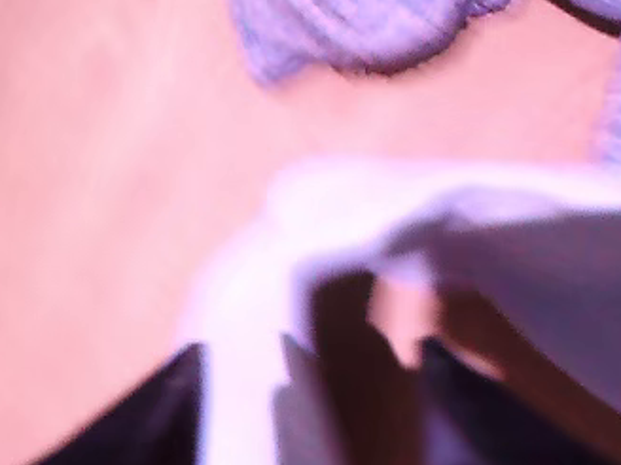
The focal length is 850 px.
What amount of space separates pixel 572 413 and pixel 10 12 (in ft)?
0.852

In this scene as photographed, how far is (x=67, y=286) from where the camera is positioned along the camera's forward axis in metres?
0.281

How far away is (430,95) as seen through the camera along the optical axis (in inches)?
9.17

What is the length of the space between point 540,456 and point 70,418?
20.0 centimetres

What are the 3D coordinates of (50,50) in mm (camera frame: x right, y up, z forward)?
(-98, 69, 317)

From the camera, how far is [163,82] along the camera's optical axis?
0.930ft

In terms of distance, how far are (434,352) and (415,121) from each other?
4.63 inches

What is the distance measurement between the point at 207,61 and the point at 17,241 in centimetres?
9.3

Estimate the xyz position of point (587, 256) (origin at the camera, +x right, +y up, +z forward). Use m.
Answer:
(0.062, -0.005, 0.195)

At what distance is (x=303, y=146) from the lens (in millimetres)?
249

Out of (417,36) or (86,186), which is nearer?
(417,36)

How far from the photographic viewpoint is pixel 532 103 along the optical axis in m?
0.218

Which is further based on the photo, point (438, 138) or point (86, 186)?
point (86, 186)

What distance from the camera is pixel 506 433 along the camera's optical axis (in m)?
0.101

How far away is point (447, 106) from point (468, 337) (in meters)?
0.062

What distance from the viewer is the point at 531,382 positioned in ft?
0.661

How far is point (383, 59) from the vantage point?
22.1 cm

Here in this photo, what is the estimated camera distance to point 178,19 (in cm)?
28.8

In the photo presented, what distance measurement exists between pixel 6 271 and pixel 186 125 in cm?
8.5

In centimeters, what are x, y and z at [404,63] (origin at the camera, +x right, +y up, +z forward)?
(2.6, 4.8, 23.9)
